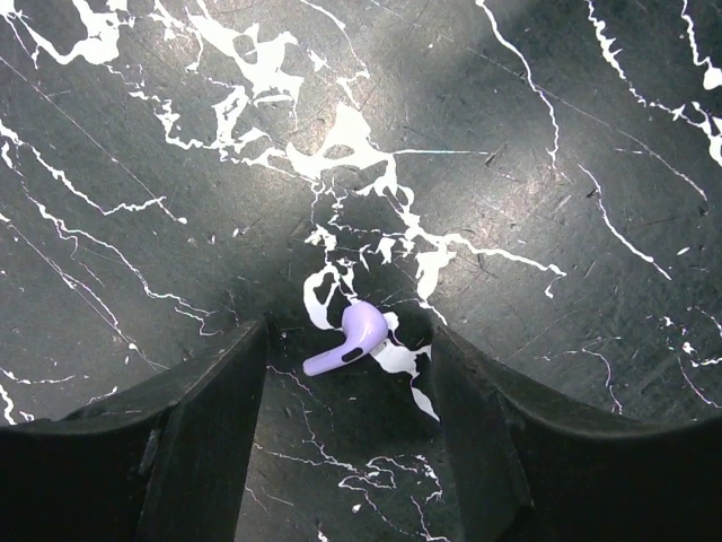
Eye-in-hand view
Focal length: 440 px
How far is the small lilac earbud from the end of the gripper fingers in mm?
About 9 millimetres.
